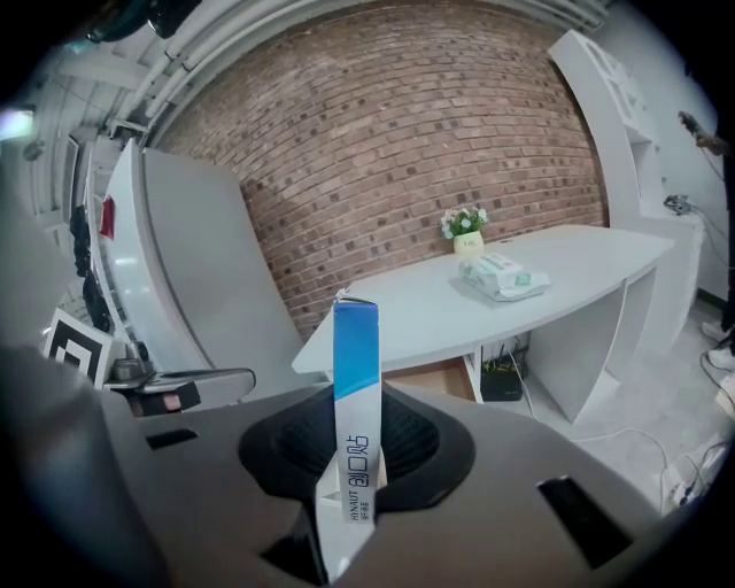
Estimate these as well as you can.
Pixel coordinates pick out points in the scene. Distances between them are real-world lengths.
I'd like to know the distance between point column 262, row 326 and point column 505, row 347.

approx. 46.7 in

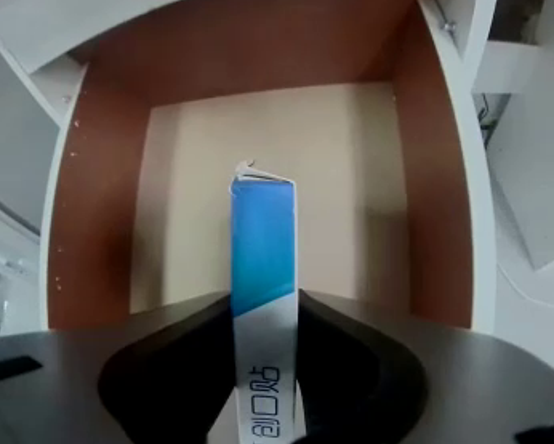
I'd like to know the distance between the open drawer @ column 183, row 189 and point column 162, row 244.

approx. 2.4 in

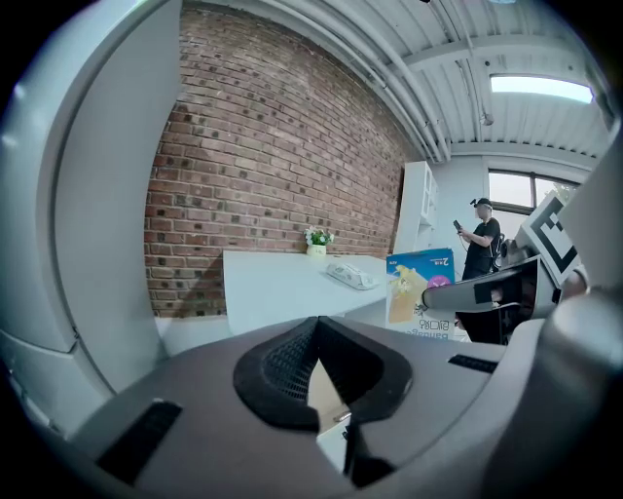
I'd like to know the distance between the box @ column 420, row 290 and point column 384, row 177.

approx. 61.3 in

